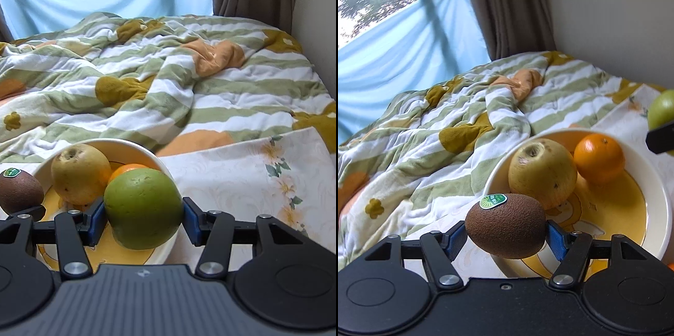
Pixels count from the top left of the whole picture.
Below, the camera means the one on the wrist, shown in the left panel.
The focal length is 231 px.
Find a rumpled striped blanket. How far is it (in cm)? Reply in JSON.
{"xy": [139, 80], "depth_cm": 72.1}
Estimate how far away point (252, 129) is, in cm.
48.0
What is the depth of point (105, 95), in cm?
64.9
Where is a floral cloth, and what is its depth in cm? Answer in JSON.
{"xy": [263, 179], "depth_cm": 26.2}
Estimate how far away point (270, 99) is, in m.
0.58
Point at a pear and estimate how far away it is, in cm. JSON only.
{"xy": [79, 173], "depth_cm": 23.8}
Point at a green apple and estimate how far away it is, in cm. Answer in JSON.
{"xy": [143, 208], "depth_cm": 11.1}
